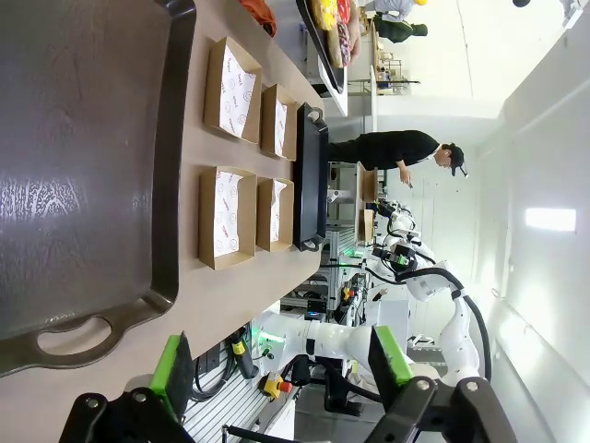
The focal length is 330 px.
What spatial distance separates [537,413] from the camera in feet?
6.609

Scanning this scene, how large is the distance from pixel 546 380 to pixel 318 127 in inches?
112.55

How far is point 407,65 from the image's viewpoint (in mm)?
3980

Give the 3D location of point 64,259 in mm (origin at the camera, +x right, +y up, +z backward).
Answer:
(-198, -28, -249)

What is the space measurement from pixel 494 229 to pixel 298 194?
4.087 metres

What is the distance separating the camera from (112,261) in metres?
0.305

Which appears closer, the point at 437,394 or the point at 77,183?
the point at 437,394

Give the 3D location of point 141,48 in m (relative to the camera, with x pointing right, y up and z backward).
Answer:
(-0.167, 0.203, -0.315)

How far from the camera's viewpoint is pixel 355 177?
103.52 inches

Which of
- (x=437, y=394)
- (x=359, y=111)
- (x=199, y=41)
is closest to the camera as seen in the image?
(x=437, y=394)

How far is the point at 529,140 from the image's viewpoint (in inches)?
108.54

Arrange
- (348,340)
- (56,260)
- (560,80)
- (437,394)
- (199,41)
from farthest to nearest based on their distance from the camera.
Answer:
(560,80) > (348,340) > (199,41) > (56,260) > (437,394)

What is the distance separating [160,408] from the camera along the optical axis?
0.087 meters

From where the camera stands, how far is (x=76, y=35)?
9.00 inches

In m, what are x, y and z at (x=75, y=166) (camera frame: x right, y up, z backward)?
(-0.192, 0.055, -0.254)

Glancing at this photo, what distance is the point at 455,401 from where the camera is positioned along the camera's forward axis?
0.088 m

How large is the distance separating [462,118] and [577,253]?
2466 millimetres

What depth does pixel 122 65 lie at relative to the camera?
0.292 m

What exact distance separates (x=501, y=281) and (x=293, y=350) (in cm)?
357.9

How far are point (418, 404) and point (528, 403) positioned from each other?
3472mm

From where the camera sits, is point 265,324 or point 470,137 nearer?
point 265,324

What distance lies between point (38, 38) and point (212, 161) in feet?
1.055

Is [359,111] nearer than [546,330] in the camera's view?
No
